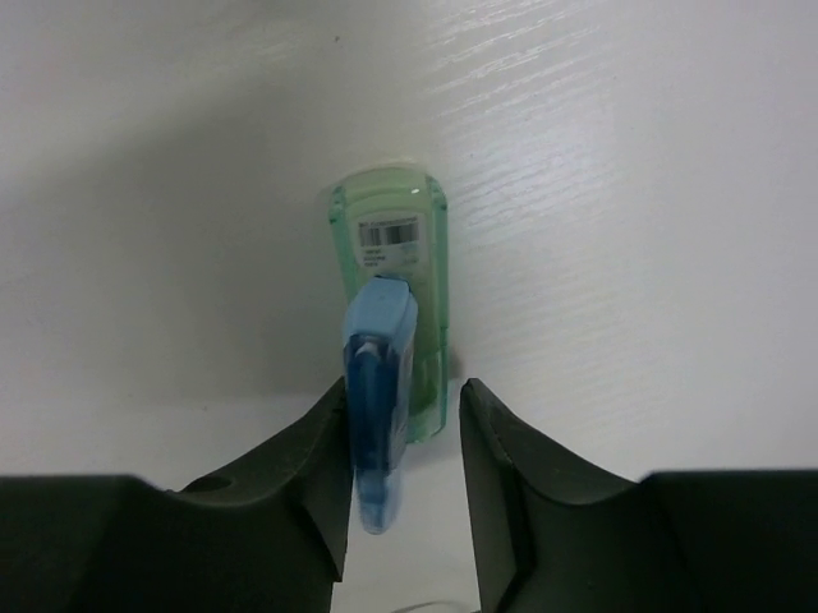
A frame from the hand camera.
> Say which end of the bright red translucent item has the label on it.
The translucent item with the label is pale green, not red, and its label is near the end farther from the gripper.
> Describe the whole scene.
Two dark gripper jaws reach in from the bottom of the view over a pale, whitish surface. Between and just beyond them are a blue elongated item and a translucent item with a small printed label. The surface around them is mostly empty, with soft shadows to the left.
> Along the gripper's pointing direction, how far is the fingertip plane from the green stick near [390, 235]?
approximately 0.5 cm
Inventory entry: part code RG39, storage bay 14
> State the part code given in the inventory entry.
The part code is RG39.
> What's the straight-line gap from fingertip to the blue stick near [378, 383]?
approximately 4.5 cm
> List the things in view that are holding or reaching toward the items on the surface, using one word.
Gripper
